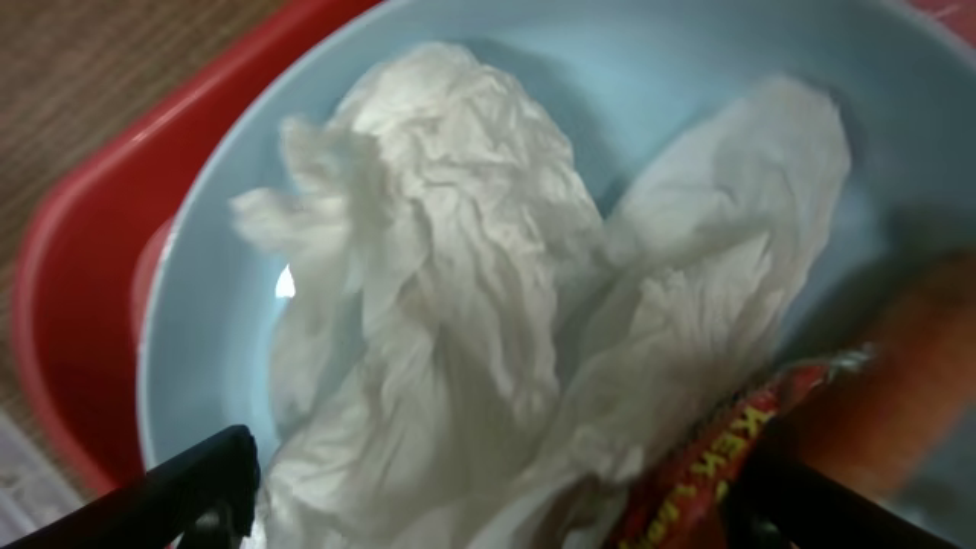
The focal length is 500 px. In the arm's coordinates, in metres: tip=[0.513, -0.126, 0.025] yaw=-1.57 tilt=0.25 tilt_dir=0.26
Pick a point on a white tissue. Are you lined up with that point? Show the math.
White tissue: pixel (438, 221)
Going straight down, the gripper lands at: (484, 451)
Error right in the image ≈ -0.008 m
Error up in the image ≈ 0.044 m
Image right, in the arm's axes = (cos(yaw), sin(yaw)) = (cos(-1.57), sin(-1.57)) = (0.001, -1.000)
Image up, in the arm's axes = (-sin(yaw), cos(yaw)) = (1.000, 0.001)
Move = error right × image right + error up × image up = -0.008 × (0.001, -1.000) + 0.044 × (1.000, 0.001) = (0.044, 0.008) m
Goal = tip + move = (0.513, -0.126) + (0.044, 0.008) = (0.557, -0.118) m
Distance to move = √(0.044² + 0.008²) = 0.045 m
Lined up (within 0.02 m)? 0.045 ≥ 0.02, so no
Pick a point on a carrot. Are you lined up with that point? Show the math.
Carrot: pixel (873, 424)
Going straight down, the gripper lands at: (484, 451)
Error right in the image ≈ 0.073 m
Error up in the image ≈ 0.007 m
Image right, in the arm's axes = (cos(yaw), sin(yaw)) = (cos(-1.57), sin(-1.57)) = (0.001, -1.000)
Image up, in the arm's axes = (-sin(yaw), cos(yaw)) = (1.000, 0.001)
Move = error right × image right + error up × image up = 0.073 × (0.001, -1.000) + 0.007 × (1.000, 0.001) = (0.007, -0.073) m
Goal = tip + move = (0.513, -0.126) + (0.007, -0.073) = (0.520, -0.199) m
Distance to move = √(0.007² + (-0.073)²) = 0.073 m
Lined up (within 0.02 m)? 0.073 ≥ 0.02, so no
